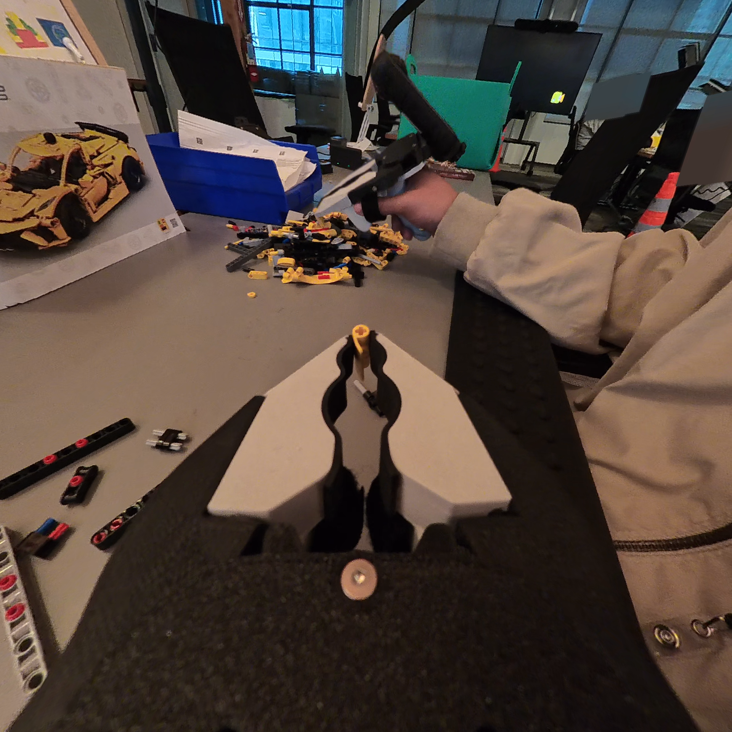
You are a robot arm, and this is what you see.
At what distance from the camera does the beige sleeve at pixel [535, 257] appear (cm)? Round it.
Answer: Around 33 centimetres
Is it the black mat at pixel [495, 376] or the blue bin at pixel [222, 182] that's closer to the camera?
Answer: The black mat
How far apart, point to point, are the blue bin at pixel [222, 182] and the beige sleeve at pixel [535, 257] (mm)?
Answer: Around 505 millimetres
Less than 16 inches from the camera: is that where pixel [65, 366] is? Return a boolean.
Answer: True
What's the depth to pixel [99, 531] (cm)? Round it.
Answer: Around 16 centimetres
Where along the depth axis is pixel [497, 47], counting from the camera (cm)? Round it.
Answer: Around 412 centimetres
